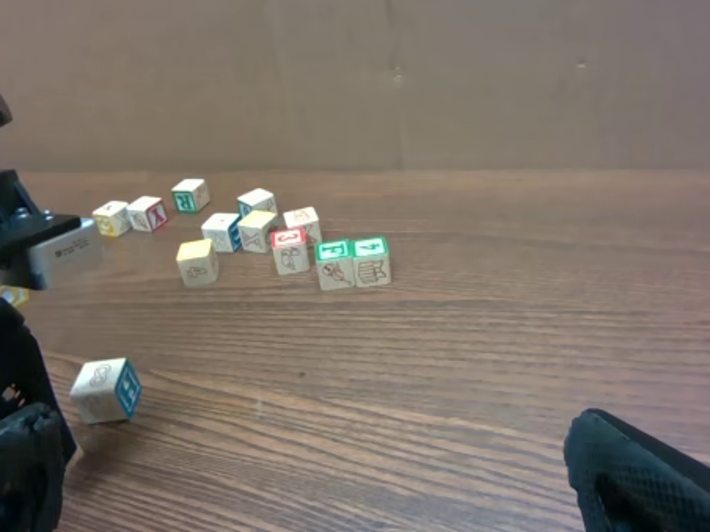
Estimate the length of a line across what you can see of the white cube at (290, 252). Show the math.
Real span ~ 3.9 cm
Edges: (287, 229), (293, 271)
Span in pixels = sqrt((293 - 287)**2 + (271 - 229)**2) = 42 px
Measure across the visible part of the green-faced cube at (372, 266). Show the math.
Real span ~ 3.8 cm
Edges: (369, 239), (374, 285)
Span in pixels = sqrt((374 - 369)**2 + (285 - 239)**2) = 46 px
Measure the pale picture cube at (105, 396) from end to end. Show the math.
Real span ~ 3.9 cm
Edges: (101, 362), (109, 421)
Span in pixels = sqrt((109 - 101)**2 + (421 - 362)**2) = 60 px
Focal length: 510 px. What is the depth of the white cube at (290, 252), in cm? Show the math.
Distance = focal length * real span / span in pixels = 510 * 3.9 / 42 = 47.4 cm
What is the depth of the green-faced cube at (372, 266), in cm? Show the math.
Distance = focal length * real span / span in pixels = 510 * 3.8 / 46 = 42.1 cm
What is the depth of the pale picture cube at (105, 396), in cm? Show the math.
Distance = focal length * real span / span in pixels = 510 * 3.9 / 60 = 33.1 cm
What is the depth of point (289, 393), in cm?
34.3
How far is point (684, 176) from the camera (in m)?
0.52
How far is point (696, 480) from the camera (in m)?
0.07
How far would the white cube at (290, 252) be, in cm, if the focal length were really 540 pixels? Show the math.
Distance = focal length * real span / span in pixels = 540 * 3.9 / 42 = 50.1 cm
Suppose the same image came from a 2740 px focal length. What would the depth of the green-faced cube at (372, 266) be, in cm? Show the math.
Distance = focal length * real span / span in pixels = 2740 * 3.8 / 46 = 226.3 cm
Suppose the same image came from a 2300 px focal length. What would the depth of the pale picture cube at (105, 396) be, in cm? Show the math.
Distance = focal length * real span / span in pixels = 2300 * 3.9 / 60 = 149.5 cm
